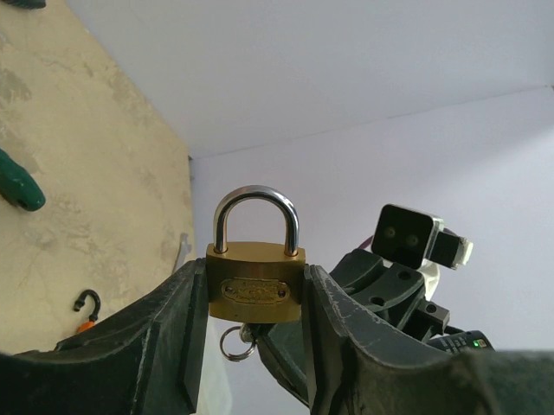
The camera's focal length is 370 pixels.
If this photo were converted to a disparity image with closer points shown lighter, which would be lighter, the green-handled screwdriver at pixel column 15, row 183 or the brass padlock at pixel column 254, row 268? the brass padlock
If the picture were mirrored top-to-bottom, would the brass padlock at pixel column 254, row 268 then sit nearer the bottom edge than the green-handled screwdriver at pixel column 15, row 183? no
